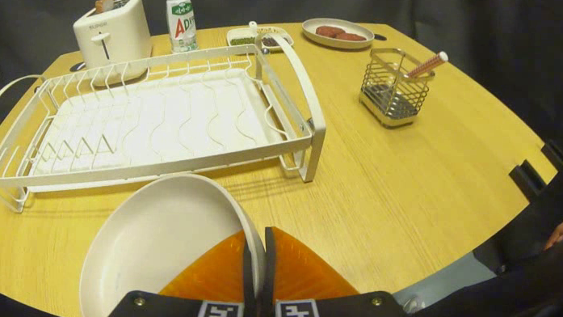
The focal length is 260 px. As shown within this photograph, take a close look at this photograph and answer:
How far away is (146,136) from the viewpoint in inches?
13.03

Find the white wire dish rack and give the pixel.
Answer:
(152,122)

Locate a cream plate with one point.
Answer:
(152,238)

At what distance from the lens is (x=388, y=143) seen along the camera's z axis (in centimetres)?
35.2

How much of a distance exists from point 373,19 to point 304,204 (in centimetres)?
104.8

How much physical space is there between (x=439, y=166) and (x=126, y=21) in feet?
1.886

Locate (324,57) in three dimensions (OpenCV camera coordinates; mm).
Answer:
(101, -260, 554)

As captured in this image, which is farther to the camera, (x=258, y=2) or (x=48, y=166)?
(x=258, y=2)

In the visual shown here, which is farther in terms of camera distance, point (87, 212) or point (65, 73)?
point (65, 73)

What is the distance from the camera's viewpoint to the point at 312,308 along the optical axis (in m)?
0.070

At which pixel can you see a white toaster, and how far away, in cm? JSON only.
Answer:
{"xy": [112, 32], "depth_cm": 35.0}

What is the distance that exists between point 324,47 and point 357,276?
581 mm

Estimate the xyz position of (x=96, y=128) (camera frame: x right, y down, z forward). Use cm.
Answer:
(-28.5, -4.5, 33.5)

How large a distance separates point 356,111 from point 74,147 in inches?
17.47

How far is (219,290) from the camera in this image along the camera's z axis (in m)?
0.089

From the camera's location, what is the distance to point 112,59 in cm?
38.7

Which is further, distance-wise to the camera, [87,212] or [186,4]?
[186,4]

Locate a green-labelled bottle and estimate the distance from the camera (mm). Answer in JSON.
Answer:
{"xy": [181, 16], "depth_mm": 427}

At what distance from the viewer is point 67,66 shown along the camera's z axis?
0.509 meters

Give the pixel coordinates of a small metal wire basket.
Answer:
(394,89)

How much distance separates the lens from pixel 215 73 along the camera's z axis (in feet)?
1.465

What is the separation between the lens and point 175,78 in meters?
0.434

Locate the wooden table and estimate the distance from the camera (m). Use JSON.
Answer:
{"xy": [386, 191], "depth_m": 0.293}
